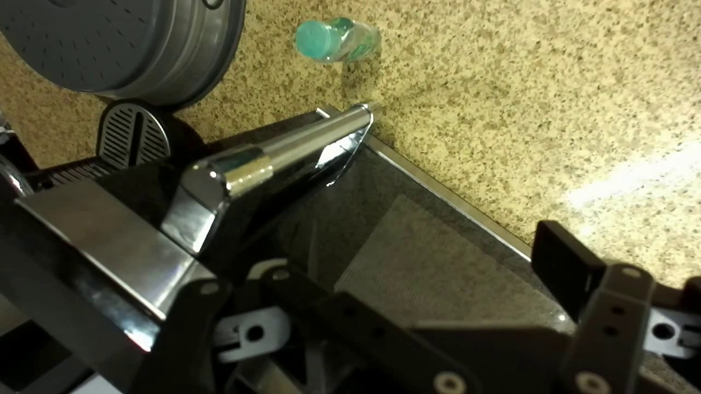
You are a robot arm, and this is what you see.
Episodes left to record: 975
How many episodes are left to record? 975 episodes
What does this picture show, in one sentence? A tilted close-up from a gripper's camera shows a black and silver appliance with a shiny metal handle on a speckled tan countertop, near a small bottle and a round gray item.
how far away is the green-capped bottle seen at x=339, y=40 from the camera in this shot The green-capped bottle seen at x=339, y=40 has a depth from the camera of 0.269 meters.
What's the depth to the surface at x=511, y=195? The surface at x=511, y=195 has a depth from the camera of 0.361 meters.
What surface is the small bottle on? a speckled tan countertop
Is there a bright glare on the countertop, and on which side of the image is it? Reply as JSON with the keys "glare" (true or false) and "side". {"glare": true, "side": "right"}
The surface at x=350, y=83 further away than the surface at x=244, y=300? Answer yes or no. Yes
Work out how far the green-capped bottle seen at x=339, y=40 is from the surface at x=572, y=196. distance from the green-capped bottle seen at x=339, y=40 to the surface at x=572, y=196 is roughly 0.236 meters
